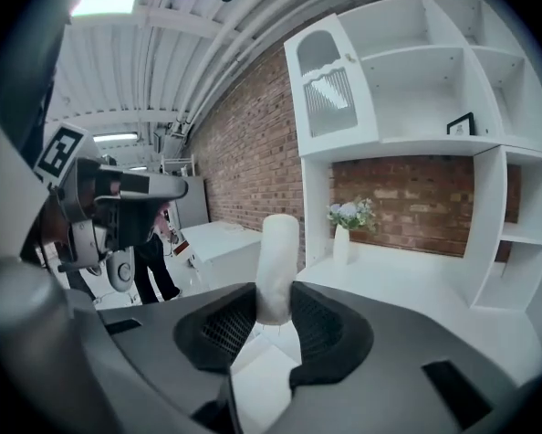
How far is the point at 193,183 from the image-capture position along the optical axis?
2039 millimetres

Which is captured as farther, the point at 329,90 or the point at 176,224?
the point at 176,224

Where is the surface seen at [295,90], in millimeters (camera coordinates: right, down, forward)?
(97, -530, 448)

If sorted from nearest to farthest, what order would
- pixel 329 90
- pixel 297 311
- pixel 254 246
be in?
pixel 297 311
pixel 329 90
pixel 254 246

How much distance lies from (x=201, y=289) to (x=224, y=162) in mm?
1646

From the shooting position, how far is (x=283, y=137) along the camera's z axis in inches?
36.58

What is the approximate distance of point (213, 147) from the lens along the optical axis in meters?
1.842

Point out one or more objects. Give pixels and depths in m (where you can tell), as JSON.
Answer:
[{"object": "vase", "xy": [342, 244], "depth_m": 0.576}, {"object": "desk", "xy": [415, 280]}]

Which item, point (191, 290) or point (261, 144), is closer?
point (261, 144)

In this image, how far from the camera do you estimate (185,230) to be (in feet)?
5.300

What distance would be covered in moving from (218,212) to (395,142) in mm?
2141

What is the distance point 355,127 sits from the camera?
1.106 feet

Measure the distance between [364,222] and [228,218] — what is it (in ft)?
5.432

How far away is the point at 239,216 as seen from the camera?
1603 millimetres

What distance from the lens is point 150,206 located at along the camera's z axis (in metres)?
0.134

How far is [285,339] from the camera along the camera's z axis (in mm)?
292

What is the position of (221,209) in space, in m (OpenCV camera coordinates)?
(-0.730, -0.105, 1.957)

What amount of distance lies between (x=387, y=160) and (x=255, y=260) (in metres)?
1.111
